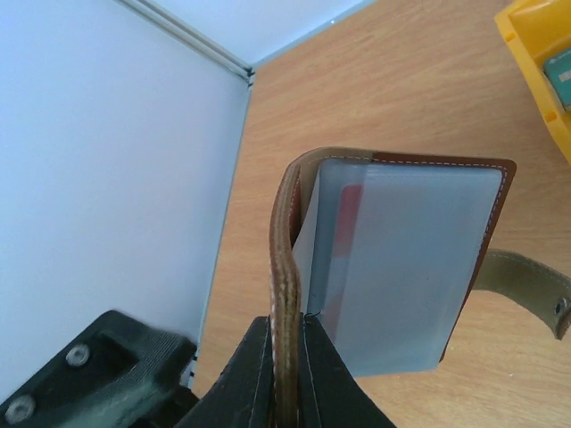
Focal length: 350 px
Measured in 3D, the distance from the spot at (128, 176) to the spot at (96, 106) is 13.3 cm.
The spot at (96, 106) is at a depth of 62.1 cm.
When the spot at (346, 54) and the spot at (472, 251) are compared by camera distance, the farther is the spot at (346, 54).
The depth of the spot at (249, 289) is 59.4 cm.
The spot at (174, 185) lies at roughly 71.4 cm from the camera.
